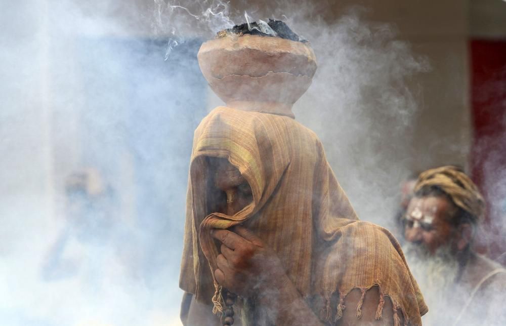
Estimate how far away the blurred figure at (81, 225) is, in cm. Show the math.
Edge pixels: (92, 168), (62, 277)
Physical size ~ 23.6 cm
Apparent size = sqrt((92 - 62)**2 + (277 - 168)**2) = 113 px
Focal length ~ 2070 px
Depth = focal length * physical size / apparent size = 2070 * 23.6 / 113 = 432.3 cm
